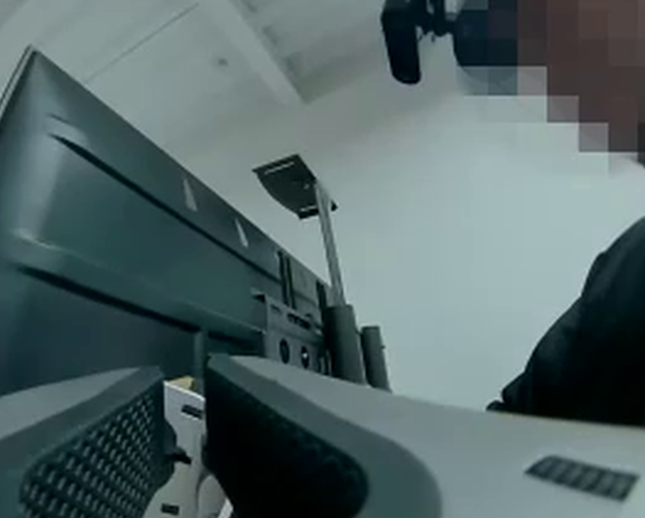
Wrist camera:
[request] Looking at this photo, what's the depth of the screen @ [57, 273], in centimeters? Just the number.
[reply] 23.7
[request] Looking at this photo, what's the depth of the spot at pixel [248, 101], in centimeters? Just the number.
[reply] 190.6
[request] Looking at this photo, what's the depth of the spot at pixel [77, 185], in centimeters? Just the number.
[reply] 27.6
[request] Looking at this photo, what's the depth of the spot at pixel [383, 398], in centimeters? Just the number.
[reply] 9.6
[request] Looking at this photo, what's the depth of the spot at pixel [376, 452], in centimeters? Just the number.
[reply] 7.4
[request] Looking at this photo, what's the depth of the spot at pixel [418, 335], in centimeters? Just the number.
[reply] 136.5
